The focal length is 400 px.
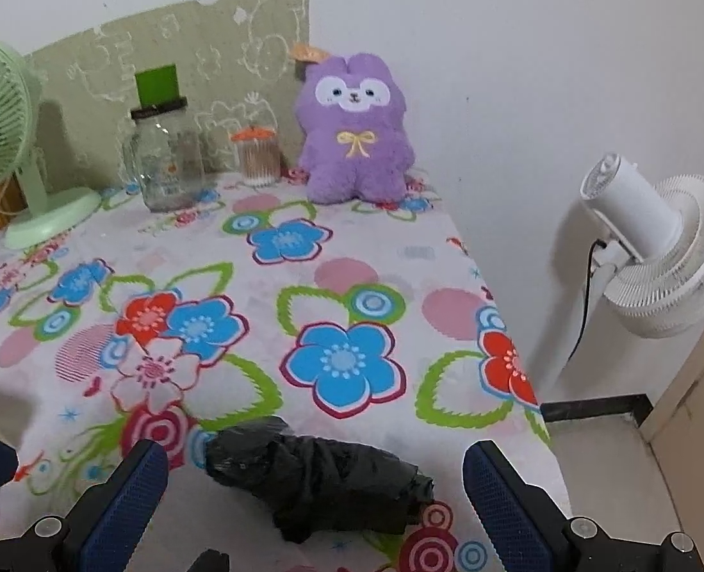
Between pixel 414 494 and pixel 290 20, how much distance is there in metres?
0.561

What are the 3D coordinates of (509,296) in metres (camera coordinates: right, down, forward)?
(0.313, 0.014, 0.740)

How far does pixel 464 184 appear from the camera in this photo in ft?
2.000

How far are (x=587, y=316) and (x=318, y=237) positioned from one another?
0.464 metres

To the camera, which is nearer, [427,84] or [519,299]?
[427,84]

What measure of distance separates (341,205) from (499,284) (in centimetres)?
40.7

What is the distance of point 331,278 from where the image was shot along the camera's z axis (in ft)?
1.083

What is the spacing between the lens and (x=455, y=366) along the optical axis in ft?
0.826

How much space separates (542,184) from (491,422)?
53.0 cm

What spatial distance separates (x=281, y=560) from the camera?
0.146 meters

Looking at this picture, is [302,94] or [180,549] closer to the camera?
[180,549]

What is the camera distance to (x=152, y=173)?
0.422 meters

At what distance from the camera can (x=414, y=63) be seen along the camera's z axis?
19.63 inches

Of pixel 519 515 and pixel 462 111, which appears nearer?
pixel 519 515

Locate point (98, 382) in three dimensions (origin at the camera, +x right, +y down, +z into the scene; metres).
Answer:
(-0.176, 0.063, 0.228)

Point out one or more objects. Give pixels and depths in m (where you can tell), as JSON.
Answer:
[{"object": "white fan", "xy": [658, 244]}, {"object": "small orange-lidded jar", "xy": [257, 153], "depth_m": 0.485}, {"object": "glass jar", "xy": [164, 161]}, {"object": "purple plush rabbit", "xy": [355, 134], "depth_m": 0.432}]

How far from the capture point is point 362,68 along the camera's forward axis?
1.527ft

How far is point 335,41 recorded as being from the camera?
477 mm
